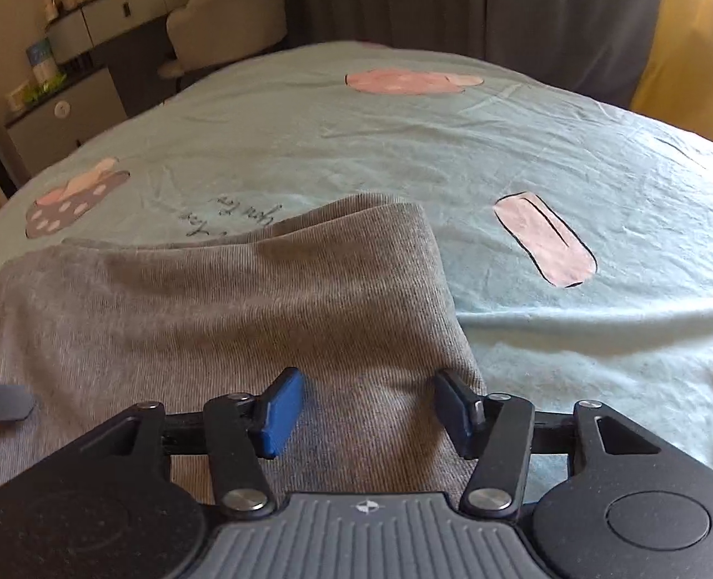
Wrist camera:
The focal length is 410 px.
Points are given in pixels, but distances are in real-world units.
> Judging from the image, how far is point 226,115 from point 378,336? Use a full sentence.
As the crow flies, point 226,115 to point 378,336 is 39.2 cm.
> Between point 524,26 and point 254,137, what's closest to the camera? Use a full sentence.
Weighing point 524,26 against point 254,137 for camera distance, the nearer is point 254,137.
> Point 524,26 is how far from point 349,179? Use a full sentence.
The distance separating point 349,179 and point 524,26 is roughly 94.9 cm.
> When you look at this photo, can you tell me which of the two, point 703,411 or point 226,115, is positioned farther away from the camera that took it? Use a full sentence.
Of the two, point 703,411 and point 226,115, the farther is point 226,115.
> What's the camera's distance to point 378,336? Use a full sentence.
From the viewpoint of this photo, point 378,336 is 14.4 cm away.
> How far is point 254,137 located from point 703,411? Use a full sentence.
The real-world distance between point 254,137 and point 703,411 is approximately 41.0 cm.
